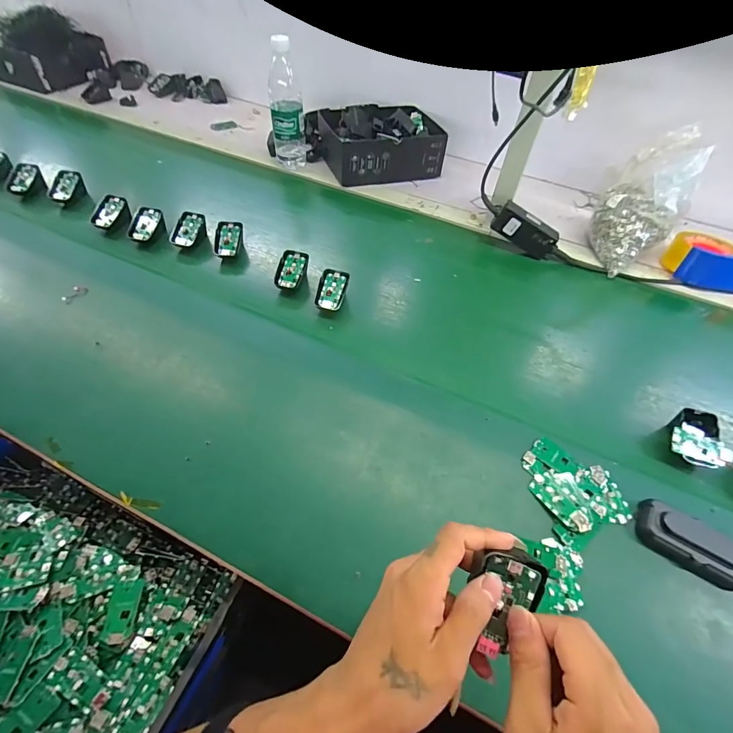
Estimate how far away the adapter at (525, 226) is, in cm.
70.5
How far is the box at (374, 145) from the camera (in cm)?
87.2
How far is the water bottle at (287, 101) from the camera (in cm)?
80.0
